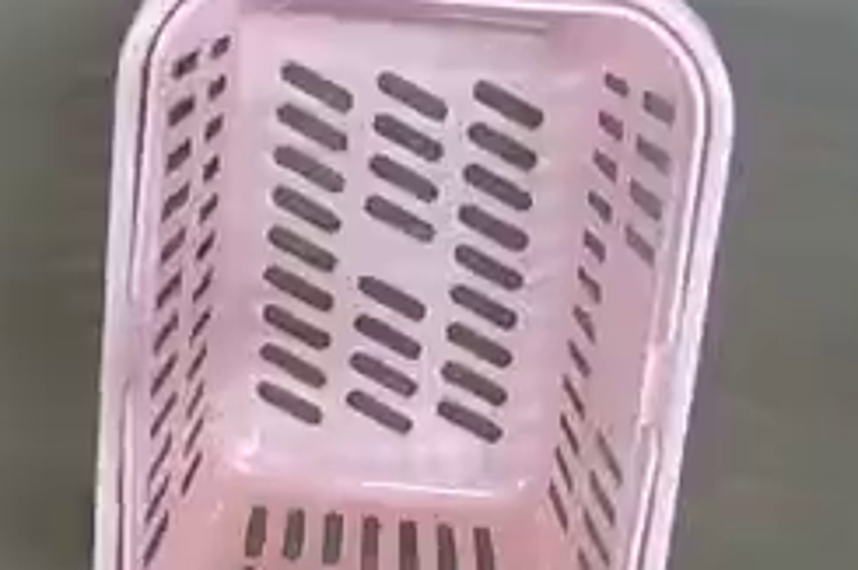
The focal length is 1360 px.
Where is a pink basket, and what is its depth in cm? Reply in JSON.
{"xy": [418, 187], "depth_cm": 59.3}
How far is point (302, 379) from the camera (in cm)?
61.6
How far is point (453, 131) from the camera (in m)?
0.587
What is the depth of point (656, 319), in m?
0.459
